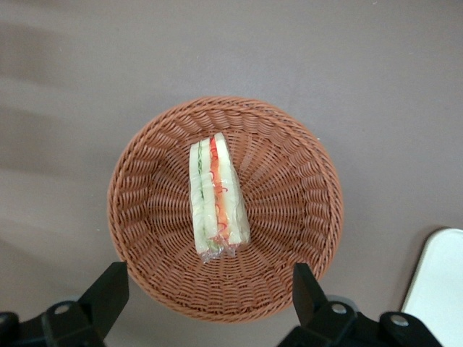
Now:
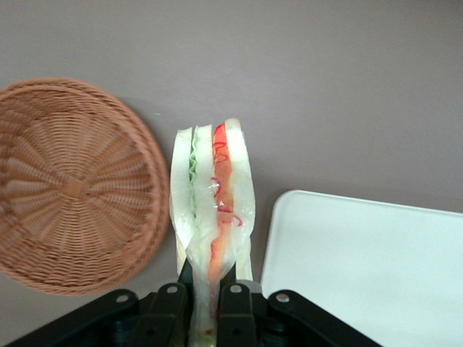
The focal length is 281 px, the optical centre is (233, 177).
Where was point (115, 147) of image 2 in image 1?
[274, 170]
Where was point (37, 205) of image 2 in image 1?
[181, 224]
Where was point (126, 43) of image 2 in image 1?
[297, 62]
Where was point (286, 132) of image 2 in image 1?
[451, 168]
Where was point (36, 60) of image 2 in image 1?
[199, 73]
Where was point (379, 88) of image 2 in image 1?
out of view
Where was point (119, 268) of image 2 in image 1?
[270, 298]
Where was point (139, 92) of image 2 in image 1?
[304, 114]
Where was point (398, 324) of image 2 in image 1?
out of view
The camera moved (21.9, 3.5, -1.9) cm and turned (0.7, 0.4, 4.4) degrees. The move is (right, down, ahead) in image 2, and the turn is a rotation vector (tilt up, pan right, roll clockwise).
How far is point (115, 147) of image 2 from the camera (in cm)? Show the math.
In image 1: (274, 170)
Lens distortion: small
With the camera's turn undone = (274, 170) rotated by (-0.7, -0.4, -4.4) degrees = (271, 170)
Parallax in x = 271 - 115 = 156 px
Pixels from centre = 271 - 233 = 38 px
Depth = (focal length × move right - pixels from centre × move ahead) / parallax = (281 × 21.9 - 38 × (-1.9)) / 156 = (6153.9 - (-72.2)) / 156 = 6226.1 / 156 = 39.9 cm
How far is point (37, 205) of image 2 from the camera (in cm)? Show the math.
In image 1: (181, 224)
Lens distortion: small
With the camera's turn undone = (181, 224) rotated by (-0.7, -0.4, -4.4) degrees = (183, 232)
Parallax in x = 183 - 37 = 146 px
Pixels from centre = 183 - 233 = -50 px
Depth = (focal length × move right - pixels from centre × move ahead) / parallax = (281 × 21.9 - (-50) × (-1.9)) / 146 = (6153.9 - 95) / 146 = 6058.9 / 146 = 41.5 cm
